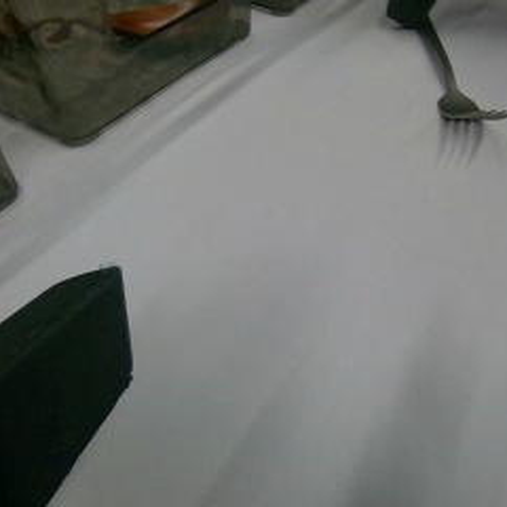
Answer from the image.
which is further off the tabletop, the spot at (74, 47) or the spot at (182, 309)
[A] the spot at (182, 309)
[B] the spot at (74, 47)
B
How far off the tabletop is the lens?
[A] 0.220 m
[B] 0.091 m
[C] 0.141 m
C
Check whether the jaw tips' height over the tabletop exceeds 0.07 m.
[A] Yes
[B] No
B
